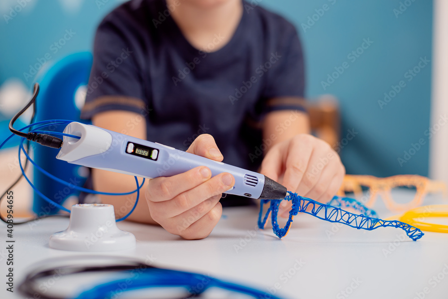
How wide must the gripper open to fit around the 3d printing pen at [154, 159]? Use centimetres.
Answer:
~2.8 centimetres
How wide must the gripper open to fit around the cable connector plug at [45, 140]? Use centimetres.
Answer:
~0.9 centimetres
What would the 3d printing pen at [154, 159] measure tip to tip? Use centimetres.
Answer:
~18.3 centimetres
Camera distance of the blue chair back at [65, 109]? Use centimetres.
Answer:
~77.7 centimetres
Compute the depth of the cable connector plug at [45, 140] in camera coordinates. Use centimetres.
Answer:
~42.5 centimetres
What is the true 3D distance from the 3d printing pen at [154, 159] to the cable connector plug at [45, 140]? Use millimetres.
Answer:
~86 millimetres
